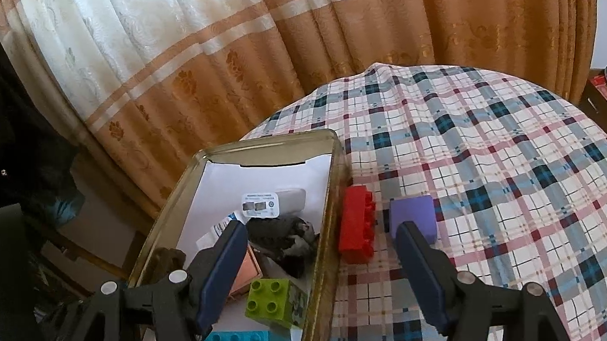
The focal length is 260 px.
width of the red brick seen at 357,224? Report lengths in meters. Number only. 0.027
How far is the checked cloth seen at 506,161 to the red brick seen at 357,224? Report lengths in meters. Number only. 0.168
